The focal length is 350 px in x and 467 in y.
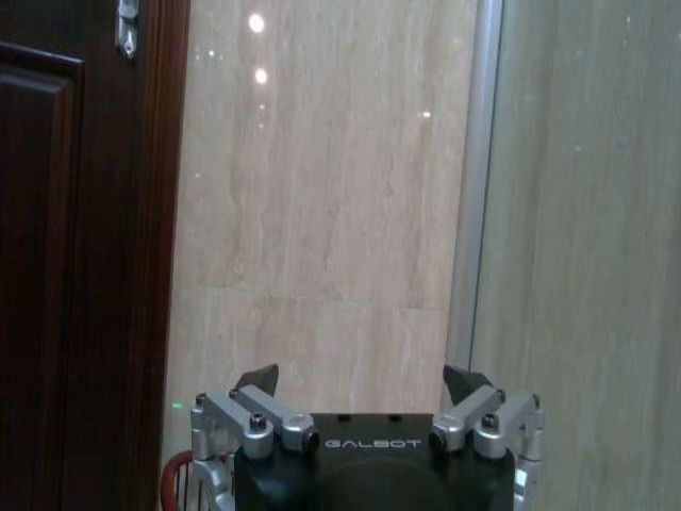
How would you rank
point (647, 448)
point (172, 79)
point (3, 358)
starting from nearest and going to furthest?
point (172, 79) < point (3, 358) < point (647, 448)

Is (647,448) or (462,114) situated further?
(647,448)

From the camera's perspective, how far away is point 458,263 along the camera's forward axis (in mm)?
683

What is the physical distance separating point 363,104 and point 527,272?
0.401 m

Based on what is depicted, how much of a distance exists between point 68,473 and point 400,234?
72.5 centimetres

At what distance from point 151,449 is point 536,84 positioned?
34.15 inches

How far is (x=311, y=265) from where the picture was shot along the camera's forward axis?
2.056 feet

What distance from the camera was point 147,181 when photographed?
1.776 ft

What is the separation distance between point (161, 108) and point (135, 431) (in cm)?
39.3

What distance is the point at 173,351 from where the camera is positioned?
22.88 inches

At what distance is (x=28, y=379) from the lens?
630 millimetres

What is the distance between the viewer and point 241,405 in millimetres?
158

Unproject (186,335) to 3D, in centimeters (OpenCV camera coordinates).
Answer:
(-26.6, 9.3, 58.5)

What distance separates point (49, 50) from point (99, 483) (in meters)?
0.617

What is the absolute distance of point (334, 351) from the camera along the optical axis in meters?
0.643

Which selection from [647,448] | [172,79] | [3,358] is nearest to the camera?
[172,79]

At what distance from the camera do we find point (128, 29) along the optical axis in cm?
62.2

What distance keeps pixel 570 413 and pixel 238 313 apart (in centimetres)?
62.3

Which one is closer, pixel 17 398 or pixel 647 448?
pixel 17 398

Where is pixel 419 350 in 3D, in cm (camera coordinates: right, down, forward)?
(15.2, 13.0, 68.2)

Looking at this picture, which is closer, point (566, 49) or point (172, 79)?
point (172, 79)

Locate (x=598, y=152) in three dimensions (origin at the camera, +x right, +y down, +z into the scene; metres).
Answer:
(0.464, -0.151, 0.619)

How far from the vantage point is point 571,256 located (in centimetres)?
61.4
